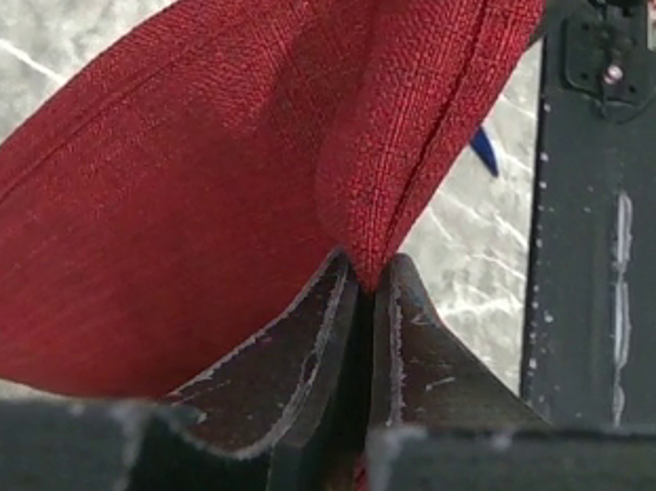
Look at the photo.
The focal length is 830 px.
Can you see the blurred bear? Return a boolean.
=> false
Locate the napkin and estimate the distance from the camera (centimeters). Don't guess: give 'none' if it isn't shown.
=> (222, 169), 16.4 cm
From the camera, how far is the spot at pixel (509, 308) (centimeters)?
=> 53.2
